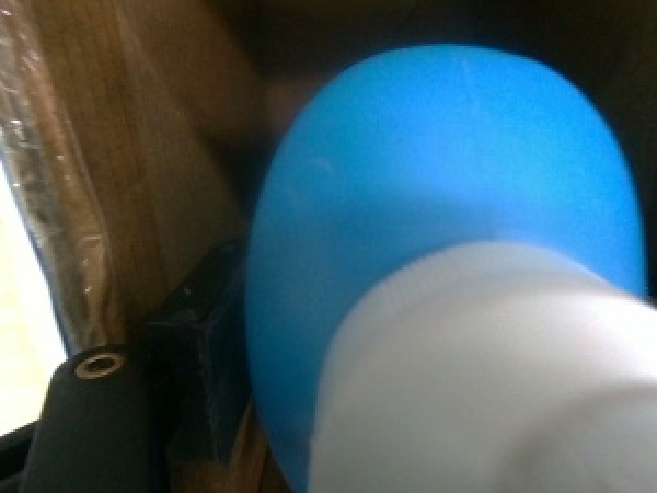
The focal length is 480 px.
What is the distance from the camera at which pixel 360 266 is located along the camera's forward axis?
0.08m

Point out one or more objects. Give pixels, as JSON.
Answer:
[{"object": "blue-and-white bottle", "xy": [469, 307]}]

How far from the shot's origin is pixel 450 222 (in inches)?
2.96

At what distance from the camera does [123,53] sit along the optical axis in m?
0.07

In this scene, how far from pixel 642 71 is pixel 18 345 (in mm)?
306

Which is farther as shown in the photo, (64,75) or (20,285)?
(20,285)

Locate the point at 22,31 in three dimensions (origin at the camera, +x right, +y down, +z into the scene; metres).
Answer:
(-0.033, -0.023, 0.054)

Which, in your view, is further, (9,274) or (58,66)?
(9,274)

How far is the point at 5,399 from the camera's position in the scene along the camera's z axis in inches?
11.19

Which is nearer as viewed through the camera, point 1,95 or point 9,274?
point 1,95

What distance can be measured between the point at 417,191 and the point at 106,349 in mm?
52

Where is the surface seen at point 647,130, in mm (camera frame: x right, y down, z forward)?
(57, -21, 80)

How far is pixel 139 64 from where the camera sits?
7.7cm

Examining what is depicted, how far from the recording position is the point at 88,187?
6.1 centimetres

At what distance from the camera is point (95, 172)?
2.50 inches

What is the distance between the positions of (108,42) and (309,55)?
150 millimetres

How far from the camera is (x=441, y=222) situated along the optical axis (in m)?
0.07

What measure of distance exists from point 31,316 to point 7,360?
3.6cm
